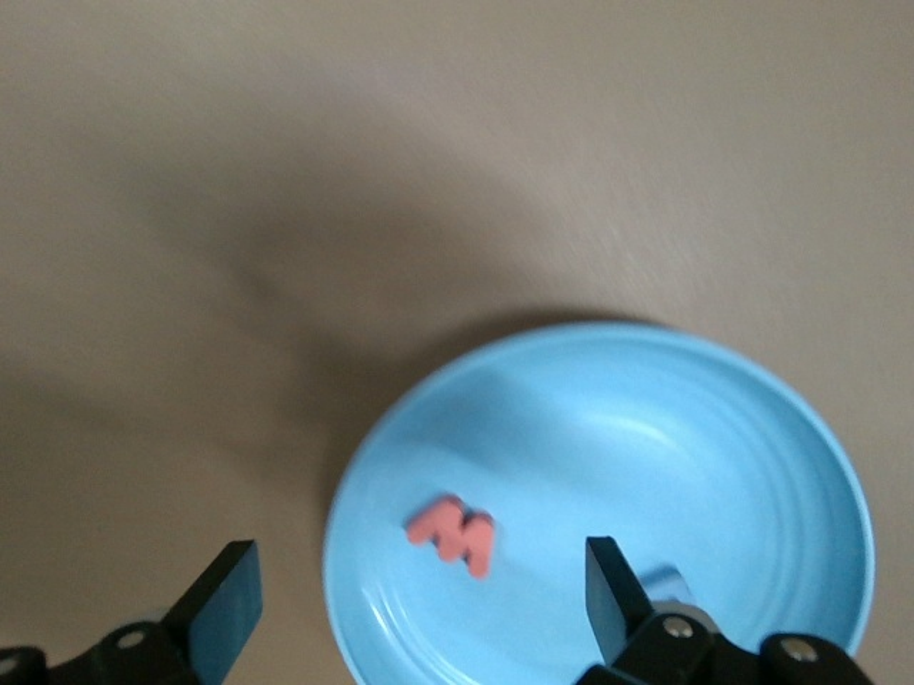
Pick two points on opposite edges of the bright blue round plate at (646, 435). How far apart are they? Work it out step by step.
True size ≈ 18.4 cm
Opposite edges: (327, 532), (853, 471)
Size in the image = √((853 − 327)² + (532 − 471)²) = 530 px
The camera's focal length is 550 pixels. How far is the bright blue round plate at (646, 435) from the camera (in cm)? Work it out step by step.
Depth = focal length × true size ÷ size in the image = 550 × 18.4 ÷ 530 = 19.1 cm
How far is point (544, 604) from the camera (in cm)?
22.2
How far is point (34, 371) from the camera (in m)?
0.217
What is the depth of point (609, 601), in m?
0.123
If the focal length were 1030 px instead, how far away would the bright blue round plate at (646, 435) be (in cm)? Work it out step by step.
Depth = focal length × true size ÷ size in the image = 1030 × 18.4 ÷ 530 = 35.8 cm
